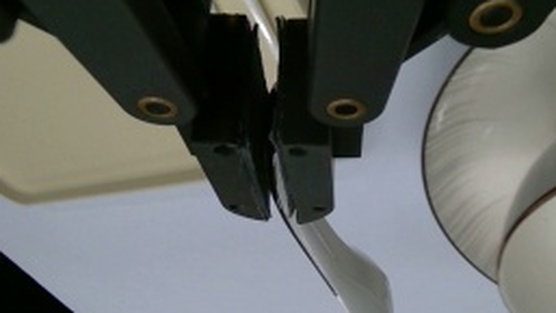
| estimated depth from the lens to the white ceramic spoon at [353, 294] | 6 inches |
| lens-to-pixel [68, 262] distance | 21 inches |
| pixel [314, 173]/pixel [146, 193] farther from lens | pixel [146, 193] |
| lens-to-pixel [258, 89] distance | 4 inches |
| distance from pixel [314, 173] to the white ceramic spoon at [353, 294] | 3 inches |
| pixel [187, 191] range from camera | 14 inches |
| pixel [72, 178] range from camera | 16 inches |
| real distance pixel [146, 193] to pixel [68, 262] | 9 inches |
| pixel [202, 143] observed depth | 3 inches |
